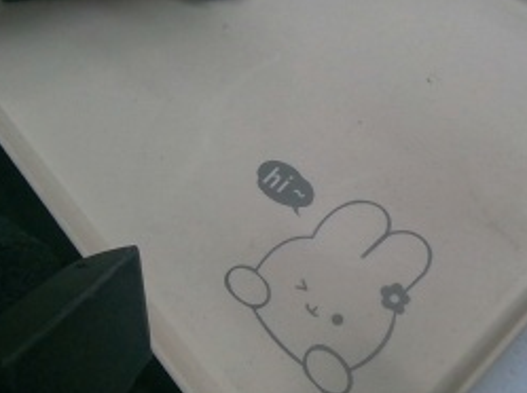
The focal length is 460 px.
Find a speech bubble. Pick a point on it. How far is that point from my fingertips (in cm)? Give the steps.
Where the fingertips would meet: pixel (367, 260), depth ≈ 11.2 cm
Speech bubble: pixel (284, 184), depth ≈ 21.0 cm
Ahead = object depth - fingertip depth = 21.0 - 11.2 = 9.8 cm
Right of the fingertips ≈ -3.0 cm
Down from the fingertips ≈ -2.9 cm
Distance = √(ahead² + right² + down²) = √(9.8² + (-3.0)² + (-2.9)²) = 10.7 cm
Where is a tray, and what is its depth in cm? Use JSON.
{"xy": [365, 148], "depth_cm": 21.6}
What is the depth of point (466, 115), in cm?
22.1
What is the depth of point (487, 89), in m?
0.23
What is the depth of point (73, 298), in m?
0.07
